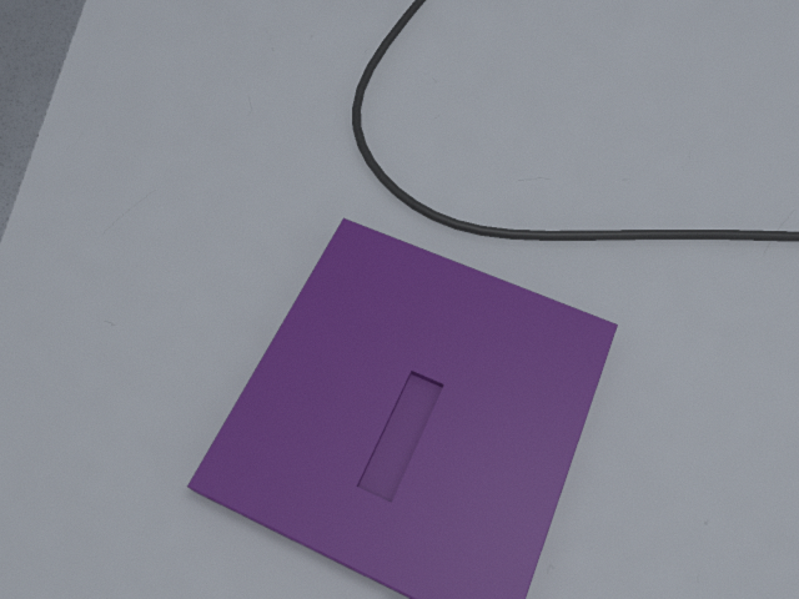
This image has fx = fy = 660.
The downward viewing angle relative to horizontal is 64 deg.
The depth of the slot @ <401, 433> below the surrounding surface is 0.005 meters.
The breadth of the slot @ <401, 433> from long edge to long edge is 0.014 meters.
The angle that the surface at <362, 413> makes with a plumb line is 90 deg.
